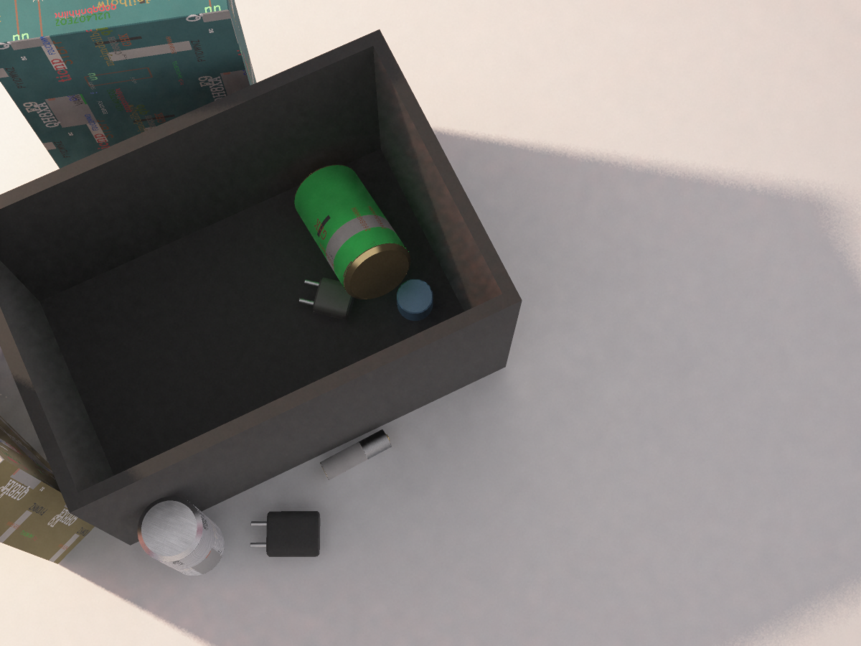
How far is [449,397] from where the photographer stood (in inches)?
50.01

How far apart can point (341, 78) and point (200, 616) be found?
490 mm

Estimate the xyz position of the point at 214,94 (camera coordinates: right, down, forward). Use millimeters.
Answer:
(-189, -200, 1192)

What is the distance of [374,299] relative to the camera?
129.2 centimetres

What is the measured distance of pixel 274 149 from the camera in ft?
4.006

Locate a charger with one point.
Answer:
(330,298)

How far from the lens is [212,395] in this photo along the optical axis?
126.7 centimetres

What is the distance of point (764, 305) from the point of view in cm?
129.6

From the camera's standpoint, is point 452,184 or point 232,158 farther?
point 232,158

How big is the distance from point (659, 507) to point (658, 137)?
365 millimetres

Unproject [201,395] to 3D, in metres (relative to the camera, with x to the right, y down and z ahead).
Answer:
(-0.213, 0.067, 1.267)

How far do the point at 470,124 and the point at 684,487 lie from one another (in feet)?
1.339

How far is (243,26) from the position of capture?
1.371 meters

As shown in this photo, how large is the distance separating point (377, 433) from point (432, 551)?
0.385 ft

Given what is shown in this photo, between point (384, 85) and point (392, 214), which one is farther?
point (392, 214)

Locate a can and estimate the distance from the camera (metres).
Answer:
[351,232], 1.211 metres

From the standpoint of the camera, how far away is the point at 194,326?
1.284 meters

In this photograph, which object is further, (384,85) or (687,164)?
(687,164)

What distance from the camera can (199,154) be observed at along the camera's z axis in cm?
116.1
